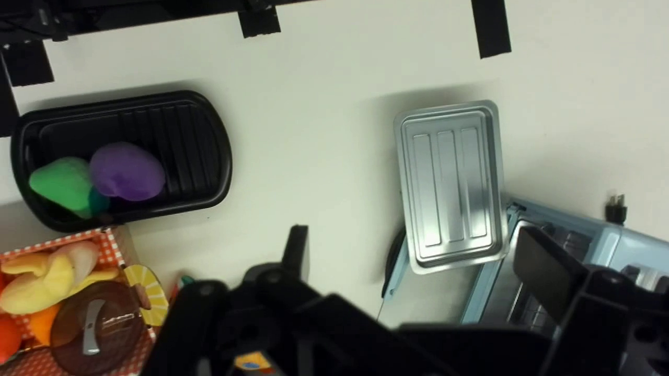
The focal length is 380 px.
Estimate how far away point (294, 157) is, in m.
0.541
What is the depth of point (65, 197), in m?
0.453
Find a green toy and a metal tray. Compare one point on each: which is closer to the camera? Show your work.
Green toy: pixel (65, 183), depth ≈ 45.1 cm
Metal tray: pixel (452, 183), depth ≈ 53.4 cm
Depths: 45.1 < 53.4
Closer to the camera: green toy
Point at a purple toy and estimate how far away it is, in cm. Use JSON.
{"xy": [126, 171], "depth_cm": 45.2}
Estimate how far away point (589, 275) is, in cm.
11.6
